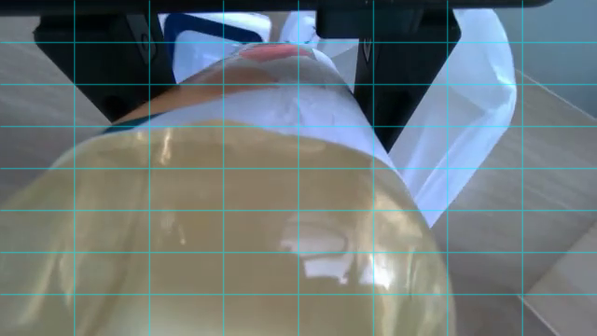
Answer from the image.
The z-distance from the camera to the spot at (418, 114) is 13.7 inches.
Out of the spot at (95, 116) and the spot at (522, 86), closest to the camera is the spot at (95, 116).
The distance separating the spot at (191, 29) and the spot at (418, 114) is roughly 10.0 inches.
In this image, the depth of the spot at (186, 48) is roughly 11.2 inches.
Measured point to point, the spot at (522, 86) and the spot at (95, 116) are 18.9 inches apart.
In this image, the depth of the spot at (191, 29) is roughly 11.0 inches.
